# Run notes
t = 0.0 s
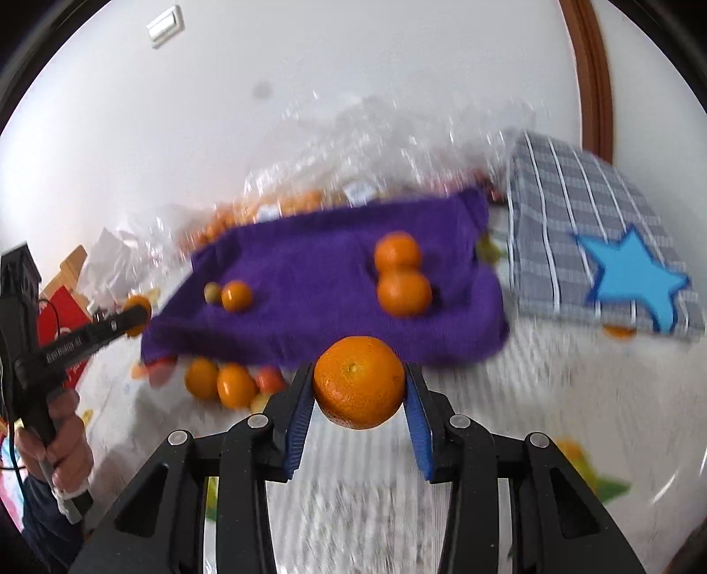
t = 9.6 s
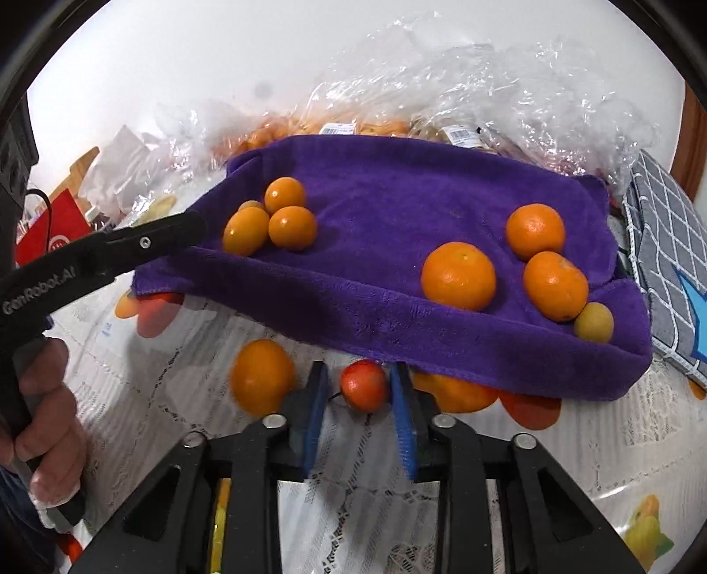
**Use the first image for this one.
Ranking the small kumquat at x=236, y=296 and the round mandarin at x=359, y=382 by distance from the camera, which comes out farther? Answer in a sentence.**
My answer is the small kumquat.

